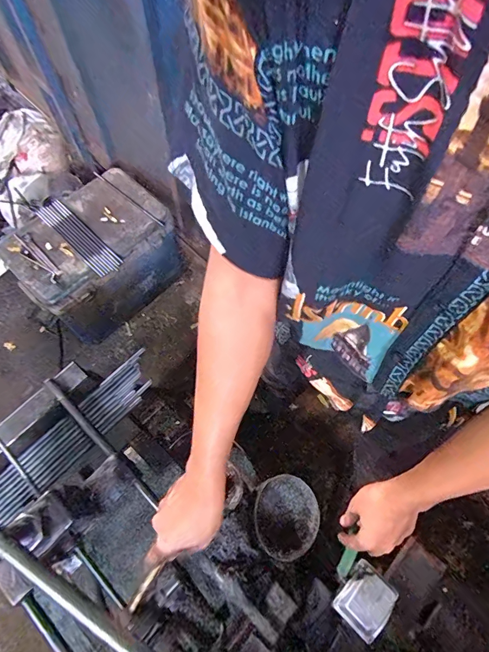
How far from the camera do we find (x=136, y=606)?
18.41 inches

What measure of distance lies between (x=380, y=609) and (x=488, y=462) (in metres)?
0.355

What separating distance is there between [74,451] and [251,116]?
0.641 metres

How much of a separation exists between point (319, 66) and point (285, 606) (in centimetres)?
64.5

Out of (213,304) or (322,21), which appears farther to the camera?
(213,304)

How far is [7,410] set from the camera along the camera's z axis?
4.488 feet

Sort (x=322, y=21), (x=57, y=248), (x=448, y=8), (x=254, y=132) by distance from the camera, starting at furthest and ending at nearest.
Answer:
(x=57, y=248) > (x=254, y=132) > (x=322, y=21) > (x=448, y=8)

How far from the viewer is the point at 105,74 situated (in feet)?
3.961

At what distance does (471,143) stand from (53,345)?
158.2cm

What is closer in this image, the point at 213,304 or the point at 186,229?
the point at 213,304

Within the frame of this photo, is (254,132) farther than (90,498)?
No

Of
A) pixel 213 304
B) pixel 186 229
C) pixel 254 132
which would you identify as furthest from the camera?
pixel 186 229

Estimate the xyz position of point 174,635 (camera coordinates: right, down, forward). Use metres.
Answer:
(-0.090, 0.396, 0.471)

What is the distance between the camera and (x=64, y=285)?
1.101 m

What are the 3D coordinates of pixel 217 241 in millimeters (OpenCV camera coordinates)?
(-24, -73, 317)

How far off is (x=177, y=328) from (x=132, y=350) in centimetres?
20.3

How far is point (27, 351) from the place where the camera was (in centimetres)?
144.5

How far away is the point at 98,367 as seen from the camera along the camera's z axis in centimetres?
140.3

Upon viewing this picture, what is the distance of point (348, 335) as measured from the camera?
38.9 centimetres

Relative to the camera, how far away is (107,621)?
37.2cm

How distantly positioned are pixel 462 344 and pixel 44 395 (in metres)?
0.620

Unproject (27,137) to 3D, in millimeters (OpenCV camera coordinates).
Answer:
(-943, -818, 1598)

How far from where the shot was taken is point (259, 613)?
52.6 cm
